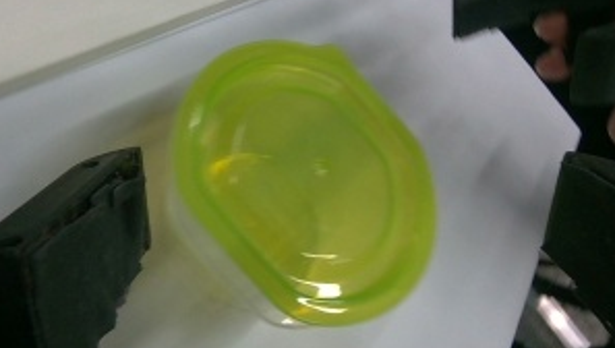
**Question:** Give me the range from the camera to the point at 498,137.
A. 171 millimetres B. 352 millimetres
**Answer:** B

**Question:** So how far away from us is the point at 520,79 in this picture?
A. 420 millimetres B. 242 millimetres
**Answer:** A

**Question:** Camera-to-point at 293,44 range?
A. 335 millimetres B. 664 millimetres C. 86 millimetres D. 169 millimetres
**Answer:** D

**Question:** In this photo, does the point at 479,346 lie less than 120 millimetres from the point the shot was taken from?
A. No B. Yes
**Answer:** A

